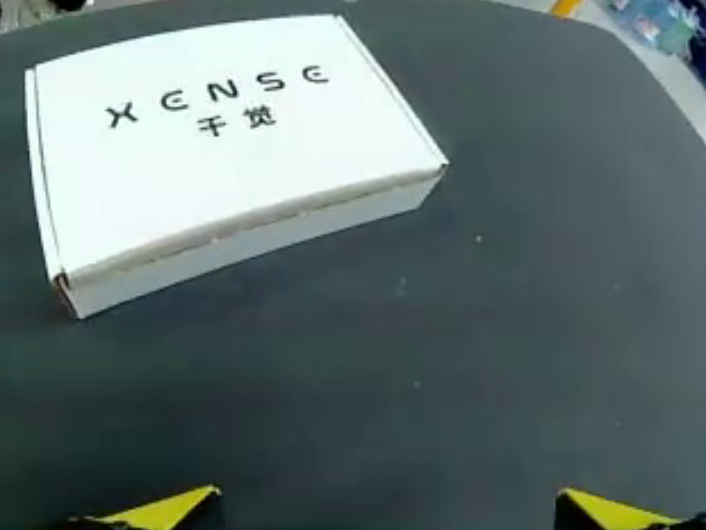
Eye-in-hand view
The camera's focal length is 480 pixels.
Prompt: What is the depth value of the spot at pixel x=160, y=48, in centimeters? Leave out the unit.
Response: 22.7

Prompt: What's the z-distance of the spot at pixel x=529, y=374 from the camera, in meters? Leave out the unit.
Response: 0.248

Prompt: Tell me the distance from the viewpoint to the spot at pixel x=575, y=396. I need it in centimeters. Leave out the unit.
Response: 24.9

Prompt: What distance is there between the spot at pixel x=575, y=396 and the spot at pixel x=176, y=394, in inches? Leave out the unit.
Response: 8.4

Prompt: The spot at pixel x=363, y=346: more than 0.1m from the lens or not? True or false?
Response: true

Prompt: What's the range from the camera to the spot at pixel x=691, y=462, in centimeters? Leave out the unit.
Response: 25.2

